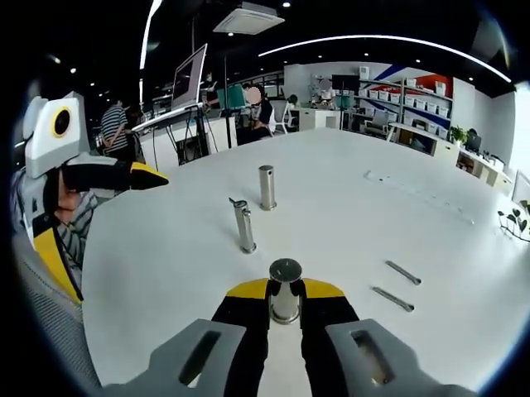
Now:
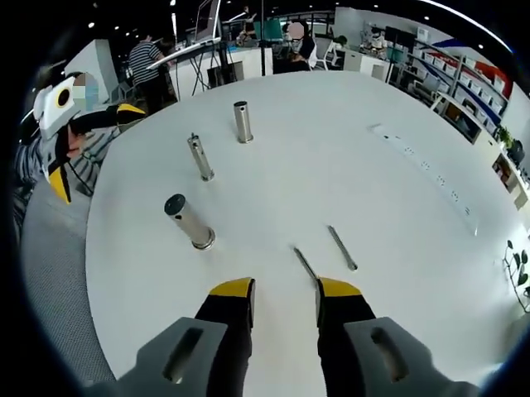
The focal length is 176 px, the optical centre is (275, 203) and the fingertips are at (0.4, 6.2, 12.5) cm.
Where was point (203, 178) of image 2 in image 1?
[244, 250]
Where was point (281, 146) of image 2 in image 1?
[307, 208]
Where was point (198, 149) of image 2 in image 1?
[246, 216]
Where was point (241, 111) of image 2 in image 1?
[268, 175]
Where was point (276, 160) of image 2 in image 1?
[310, 220]
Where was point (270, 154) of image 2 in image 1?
[301, 216]
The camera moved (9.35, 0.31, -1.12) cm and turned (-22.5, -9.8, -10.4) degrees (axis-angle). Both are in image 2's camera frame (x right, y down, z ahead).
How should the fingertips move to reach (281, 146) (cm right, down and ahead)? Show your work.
In image 1: (307, 208)
Lens distortion: small
With the camera's turn undone = (307, 208) rotated by (22.5, 9.8, 10.4) degrees = (348, 144)
Disparity in x = 348 - 281 = 67 px
Pixels from centre = 348 - 275 = 73 px
Depth = (focal length · move right - pixels from centre · move ahead) / disparity = (176 · 9.35 - 73 · (-1.12)) / 67 = (1645.6 - (-81.76)) / 67 = 1727.36 / 67 = 25.8 cm
Right of the camera ≈ 0.8 cm
Down from the camera ≈ -8.6 cm
Offset = (right, down, depth) - fingertips = (0.8, -8.6, 25.8) - (0.4, 6.2, 12.5) = (0.4, -14.8, 13.3) cm
Is that point where the fingertips would close? no
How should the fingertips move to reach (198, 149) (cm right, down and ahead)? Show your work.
In image 1: (246, 216)
Lens distortion: too large to triangulate
Depth by eye ≈ 17.7 cm
Right of the camera ≈ -8.6 cm
Down from the camera ≈ -6.0 cm
Offset = (right, down, depth) - fingertips = (-8.6, -6.0, 17.7) - (0.4, 6.2, 12.5) = (-9.0, -12.2, 5.2) cm
Is that point where the fingertips would close? no
